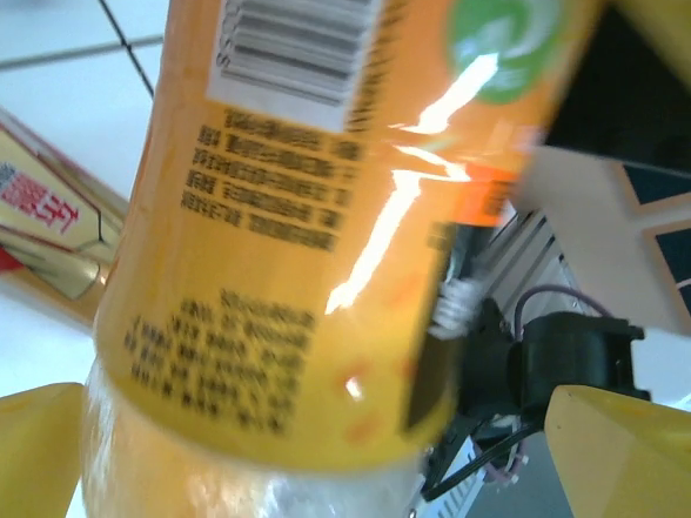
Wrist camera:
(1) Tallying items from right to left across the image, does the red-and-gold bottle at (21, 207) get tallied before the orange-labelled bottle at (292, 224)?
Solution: no
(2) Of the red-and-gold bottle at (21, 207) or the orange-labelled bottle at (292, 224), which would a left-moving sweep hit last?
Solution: the red-and-gold bottle
